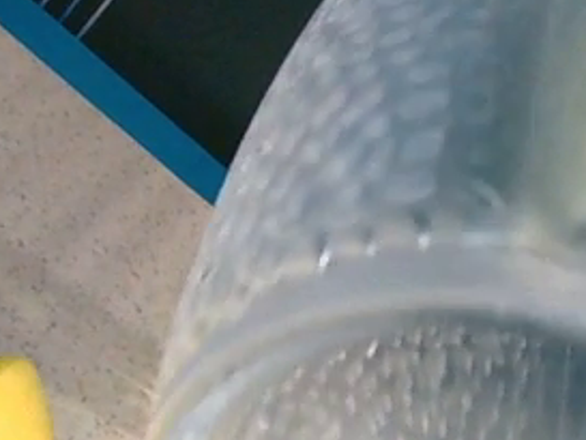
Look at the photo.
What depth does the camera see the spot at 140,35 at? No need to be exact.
It's about 678 mm away.
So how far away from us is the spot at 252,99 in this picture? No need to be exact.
I'd say 681 mm.
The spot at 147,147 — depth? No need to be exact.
Maybe 664 mm.
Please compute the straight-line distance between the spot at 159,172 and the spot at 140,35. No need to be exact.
~118 mm
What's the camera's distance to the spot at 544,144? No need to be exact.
58 mm or so.
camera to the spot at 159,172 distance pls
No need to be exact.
About 643 mm from the camera.
